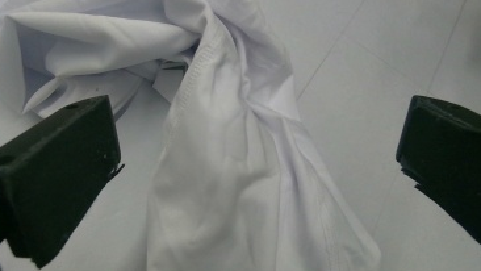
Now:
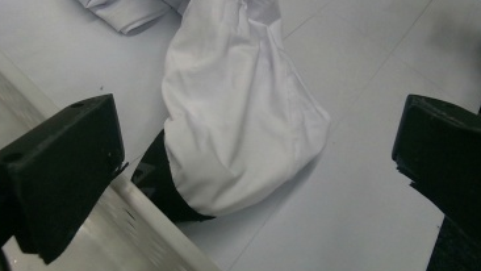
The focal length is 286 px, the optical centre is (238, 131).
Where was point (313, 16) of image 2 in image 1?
[329, 53]
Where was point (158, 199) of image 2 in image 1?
out of view
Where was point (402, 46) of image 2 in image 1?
[440, 78]
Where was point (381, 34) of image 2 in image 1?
[414, 64]
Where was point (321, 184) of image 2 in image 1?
out of view
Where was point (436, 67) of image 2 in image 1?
out of view
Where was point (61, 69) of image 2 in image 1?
out of view
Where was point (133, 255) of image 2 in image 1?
out of view
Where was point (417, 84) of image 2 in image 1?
hidden
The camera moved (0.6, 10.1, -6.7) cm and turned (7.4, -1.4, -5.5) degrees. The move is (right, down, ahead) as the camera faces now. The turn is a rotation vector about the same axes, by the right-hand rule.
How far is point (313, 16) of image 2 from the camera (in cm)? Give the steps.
Match in image 1: (329, 53)
Lens distortion: small
Corrected for the turn = (329, 53) rotated by (-7.4, 1.4, 5.5) degrees = (340, 100)
Parallax in y = 100 - 16 = 84 px
Pixels from centre = 100 - 131 = -31 px
Depth = (focal length × move down - pixels from centre × move ahead) / parallax = (286 × 10.1 - (-31) × (-6.7)) / 84 = (2888.6 - 207.7) / 84 = 2680.9 / 84 = 31.9 cm
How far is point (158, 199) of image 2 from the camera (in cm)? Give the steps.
Match in image 1: out of view, so can't triangulate
Estimated depth ≈ 14.4 cm
